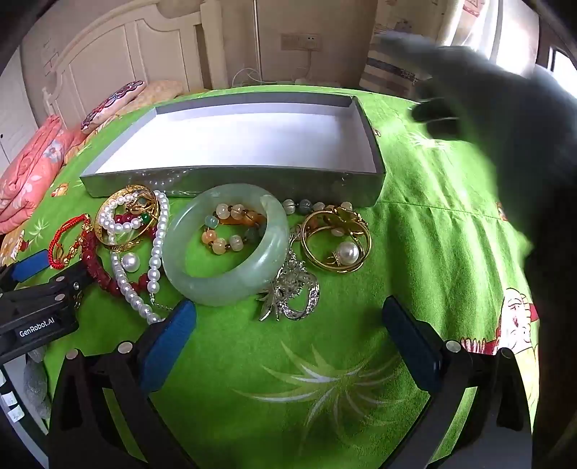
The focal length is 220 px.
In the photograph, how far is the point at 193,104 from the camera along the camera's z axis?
10.06 inches

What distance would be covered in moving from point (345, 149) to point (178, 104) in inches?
9.83

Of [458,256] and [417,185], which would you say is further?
[417,185]

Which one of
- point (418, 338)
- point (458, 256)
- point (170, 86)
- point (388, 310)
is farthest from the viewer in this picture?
point (170, 86)

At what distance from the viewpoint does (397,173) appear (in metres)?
0.185

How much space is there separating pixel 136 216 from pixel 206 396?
0.134 meters

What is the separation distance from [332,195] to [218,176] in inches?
3.23

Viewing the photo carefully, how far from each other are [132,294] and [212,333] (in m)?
0.055

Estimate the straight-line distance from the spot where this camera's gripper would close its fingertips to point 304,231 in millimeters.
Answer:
43

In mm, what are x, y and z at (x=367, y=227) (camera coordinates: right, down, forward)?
(51, -8, 141)

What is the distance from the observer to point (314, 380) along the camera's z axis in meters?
0.092

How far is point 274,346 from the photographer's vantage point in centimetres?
10.4

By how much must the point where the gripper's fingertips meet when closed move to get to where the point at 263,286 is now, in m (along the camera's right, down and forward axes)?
(-0.014, -0.012, -0.020)

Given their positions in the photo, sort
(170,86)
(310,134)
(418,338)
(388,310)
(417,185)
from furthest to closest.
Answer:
(170,86)
(310,134)
(417,185)
(388,310)
(418,338)

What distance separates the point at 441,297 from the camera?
4.49 inches

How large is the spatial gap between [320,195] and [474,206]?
158 millimetres

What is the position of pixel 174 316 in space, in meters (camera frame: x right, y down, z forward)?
(-0.052, 0.035, 0.087)

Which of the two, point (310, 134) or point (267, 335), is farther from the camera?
point (310, 134)

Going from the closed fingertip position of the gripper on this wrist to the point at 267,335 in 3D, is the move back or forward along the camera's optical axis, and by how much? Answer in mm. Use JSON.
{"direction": "back", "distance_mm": 22}

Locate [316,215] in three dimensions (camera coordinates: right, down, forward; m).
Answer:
(0.017, -0.015, 0.143)

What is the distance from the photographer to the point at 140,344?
6.4 centimetres

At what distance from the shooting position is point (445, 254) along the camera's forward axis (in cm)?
13.2

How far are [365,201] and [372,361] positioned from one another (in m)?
0.107

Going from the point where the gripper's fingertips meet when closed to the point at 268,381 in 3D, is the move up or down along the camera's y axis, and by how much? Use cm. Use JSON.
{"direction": "down", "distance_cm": 3.3}

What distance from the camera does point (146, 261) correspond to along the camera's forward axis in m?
0.134

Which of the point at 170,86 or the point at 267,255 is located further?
the point at 170,86

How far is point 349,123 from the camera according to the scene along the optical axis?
232 millimetres
